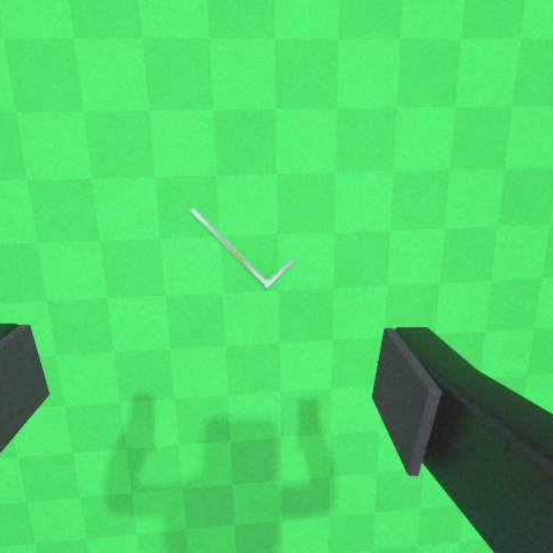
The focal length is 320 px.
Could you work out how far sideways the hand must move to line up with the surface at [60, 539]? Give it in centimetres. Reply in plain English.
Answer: The horizontal offset in the image from the tool tip to the surface at [60, 539] is 12.3 cm to the left.
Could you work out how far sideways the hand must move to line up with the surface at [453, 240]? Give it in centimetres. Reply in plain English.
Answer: The horizontal offset in the image from the tool tip to the surface at [453, 240] is 13.4 cm to the right.
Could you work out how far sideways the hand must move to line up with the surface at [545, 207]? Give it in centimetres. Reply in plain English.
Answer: The horizontal offset in the image from the tool tip to the surface at [545, 207] is 19.1 cm to the right.
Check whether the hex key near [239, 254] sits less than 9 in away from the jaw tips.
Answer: yep
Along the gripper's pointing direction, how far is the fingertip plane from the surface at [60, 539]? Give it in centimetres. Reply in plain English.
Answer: The surface at [60, 539] lies ahead of the gripper tips, along the gripper axis, by 7.0 cm.
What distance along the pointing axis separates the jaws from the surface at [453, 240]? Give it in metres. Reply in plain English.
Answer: In the gripper's forward direction, the gap from the tips to the surface at [453, 240] measures 0.124 m.
